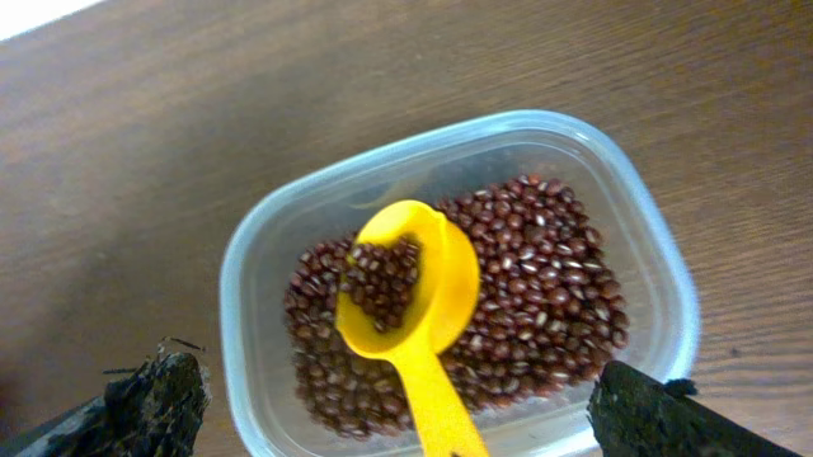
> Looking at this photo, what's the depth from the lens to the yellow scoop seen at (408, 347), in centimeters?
14.2
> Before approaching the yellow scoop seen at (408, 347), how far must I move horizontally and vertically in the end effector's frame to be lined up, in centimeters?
0.2 right, 2.5 down
